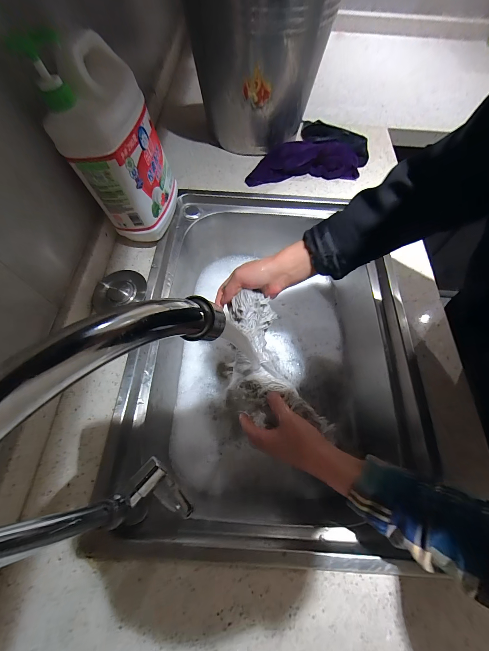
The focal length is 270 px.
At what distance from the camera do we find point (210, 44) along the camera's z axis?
0.496m

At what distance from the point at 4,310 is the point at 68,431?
16.9 cm

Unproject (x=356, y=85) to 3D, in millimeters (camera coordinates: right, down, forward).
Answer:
(331, -711, 795)

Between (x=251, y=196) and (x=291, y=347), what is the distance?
32.4 centimetres

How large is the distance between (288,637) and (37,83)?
0.630 metres

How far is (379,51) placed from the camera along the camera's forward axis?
0.860 metres

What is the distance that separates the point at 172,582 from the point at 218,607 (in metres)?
0.054

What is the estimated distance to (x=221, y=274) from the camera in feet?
2.138

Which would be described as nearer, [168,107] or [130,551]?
[130,551]

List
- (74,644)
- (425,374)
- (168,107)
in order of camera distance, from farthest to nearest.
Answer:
(168,107)
(425,374)
(74,644)

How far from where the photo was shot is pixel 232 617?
0.903 feet

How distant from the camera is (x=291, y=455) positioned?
319 mm

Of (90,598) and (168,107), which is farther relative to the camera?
(168,107)

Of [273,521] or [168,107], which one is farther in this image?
[168,107]

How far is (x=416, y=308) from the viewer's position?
1.476 ft

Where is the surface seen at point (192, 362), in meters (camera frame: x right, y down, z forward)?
(-0.105, 0.076, 0.545)

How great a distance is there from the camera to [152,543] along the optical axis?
30.1 centimetres

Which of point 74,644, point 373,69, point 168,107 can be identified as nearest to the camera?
point 74,644

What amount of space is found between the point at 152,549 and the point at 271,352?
37.3 cm

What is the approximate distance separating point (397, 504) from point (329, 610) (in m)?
0.140

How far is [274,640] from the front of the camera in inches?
10.64

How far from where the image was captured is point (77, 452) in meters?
0.339

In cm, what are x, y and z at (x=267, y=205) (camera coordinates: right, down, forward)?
(4.7, -24.6, 55.2)
